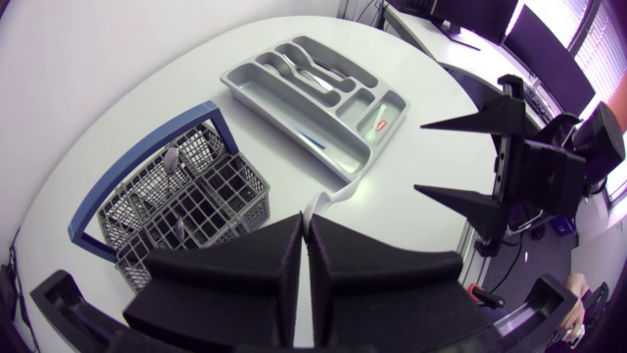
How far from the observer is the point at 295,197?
378mm

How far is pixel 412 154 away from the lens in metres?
0.454

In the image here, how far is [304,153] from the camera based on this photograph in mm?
424

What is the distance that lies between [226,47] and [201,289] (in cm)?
69.8

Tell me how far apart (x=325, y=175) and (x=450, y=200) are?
270mm

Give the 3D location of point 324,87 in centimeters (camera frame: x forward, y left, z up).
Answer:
(51.6, -4.9, 17.4)

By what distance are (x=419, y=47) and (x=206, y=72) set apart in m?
0.929

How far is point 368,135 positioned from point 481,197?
1.085 feet

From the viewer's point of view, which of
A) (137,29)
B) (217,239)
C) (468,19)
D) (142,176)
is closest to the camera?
(217,239)

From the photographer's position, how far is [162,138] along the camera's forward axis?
162mm

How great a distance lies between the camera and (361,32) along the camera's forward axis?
0.727 m

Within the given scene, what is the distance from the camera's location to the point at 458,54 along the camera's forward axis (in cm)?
82.1

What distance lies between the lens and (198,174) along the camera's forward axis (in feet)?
0.820

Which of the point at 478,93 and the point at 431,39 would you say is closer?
the point at 431,39

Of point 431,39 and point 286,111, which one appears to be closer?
point 286,111

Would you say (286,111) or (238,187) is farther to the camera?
(286,111)

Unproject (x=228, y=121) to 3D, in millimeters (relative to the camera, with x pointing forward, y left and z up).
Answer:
(446, 160, 82)

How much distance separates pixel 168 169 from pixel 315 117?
0.301 m

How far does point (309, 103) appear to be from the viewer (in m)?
0.435

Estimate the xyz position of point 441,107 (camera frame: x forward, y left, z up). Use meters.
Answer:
(0.558, -0.407, 0.156)

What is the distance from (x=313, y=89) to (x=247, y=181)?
307mm

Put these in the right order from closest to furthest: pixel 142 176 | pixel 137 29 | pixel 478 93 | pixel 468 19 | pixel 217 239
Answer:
pixel 217 239 < pixel 142 176 < pixel 137 29 < pixel 468 19 < pixel 478 93

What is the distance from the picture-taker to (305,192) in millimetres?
384
